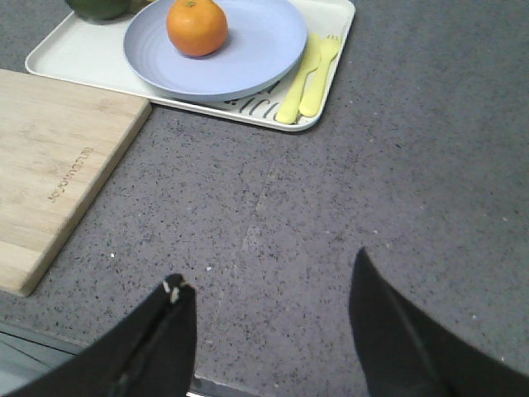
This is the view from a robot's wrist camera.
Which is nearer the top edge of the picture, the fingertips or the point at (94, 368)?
The fingertips.
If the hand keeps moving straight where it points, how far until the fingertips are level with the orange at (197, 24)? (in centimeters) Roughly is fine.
41 cm.
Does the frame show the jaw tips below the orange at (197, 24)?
Yes.
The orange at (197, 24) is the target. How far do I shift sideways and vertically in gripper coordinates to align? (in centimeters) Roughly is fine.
Left by 8 cm, then up by 8 cm.
